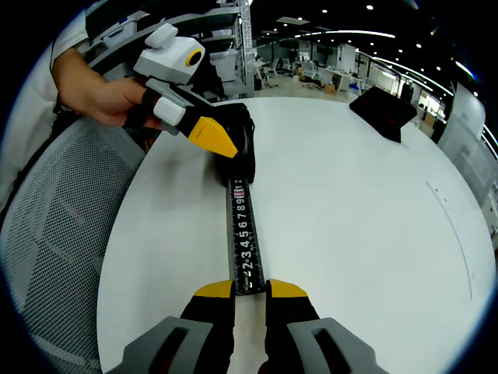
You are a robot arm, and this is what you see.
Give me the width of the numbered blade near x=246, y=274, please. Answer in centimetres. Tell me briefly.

Looks like 2.6 cm.

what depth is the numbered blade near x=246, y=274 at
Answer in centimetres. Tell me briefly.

That's 11.2 cm.

